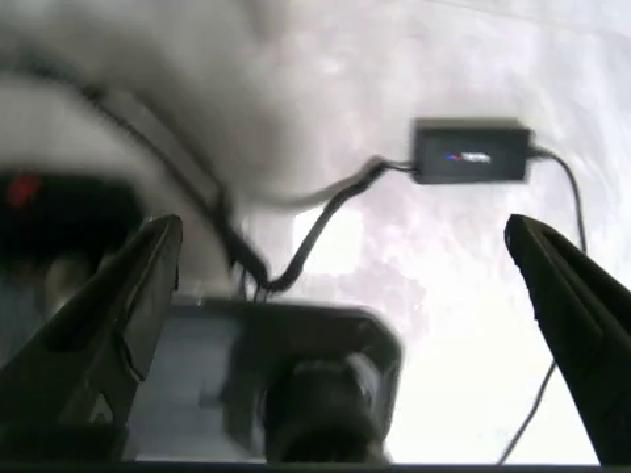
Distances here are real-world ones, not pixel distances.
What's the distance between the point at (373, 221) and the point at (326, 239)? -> 9.5 centimetres
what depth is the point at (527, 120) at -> 76.7 centimetres
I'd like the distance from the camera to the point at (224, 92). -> 71.1 centimetres
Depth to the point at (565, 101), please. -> 76.4 centimetres
